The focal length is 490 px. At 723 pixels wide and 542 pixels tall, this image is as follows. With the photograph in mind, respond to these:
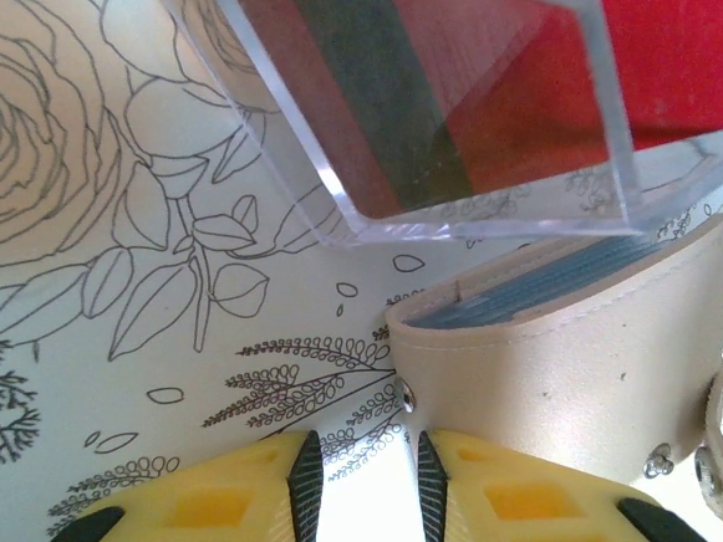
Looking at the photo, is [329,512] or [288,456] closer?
[288,456]

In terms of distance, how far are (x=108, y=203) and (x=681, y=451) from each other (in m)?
0.13

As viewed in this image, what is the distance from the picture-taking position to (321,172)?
79mm

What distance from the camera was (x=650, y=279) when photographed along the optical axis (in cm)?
8.4

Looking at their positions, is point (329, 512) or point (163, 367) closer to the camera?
point (163, 367)

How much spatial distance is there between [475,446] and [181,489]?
0.05m

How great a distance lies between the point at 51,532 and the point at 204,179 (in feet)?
0.20

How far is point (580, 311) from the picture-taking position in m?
0.08

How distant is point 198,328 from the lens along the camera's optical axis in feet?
0.25

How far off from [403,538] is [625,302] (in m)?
0.07

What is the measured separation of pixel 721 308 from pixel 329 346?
81 mm

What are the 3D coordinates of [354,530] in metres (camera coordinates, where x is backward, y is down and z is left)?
(-0.104, 0.056, 0.002)

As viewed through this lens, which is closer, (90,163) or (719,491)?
(90,163)

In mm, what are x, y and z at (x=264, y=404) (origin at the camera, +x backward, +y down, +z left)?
(-86, 24, 17)

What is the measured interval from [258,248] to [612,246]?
7.5cm

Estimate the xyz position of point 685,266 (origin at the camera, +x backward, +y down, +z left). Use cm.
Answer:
(-8.7, -0.1, -5.9)

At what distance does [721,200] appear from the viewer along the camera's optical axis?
0.444ft

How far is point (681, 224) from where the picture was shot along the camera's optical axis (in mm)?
127

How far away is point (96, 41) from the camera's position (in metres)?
0.06

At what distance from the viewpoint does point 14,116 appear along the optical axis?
59 millimetres

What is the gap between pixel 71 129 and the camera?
0.205 ft
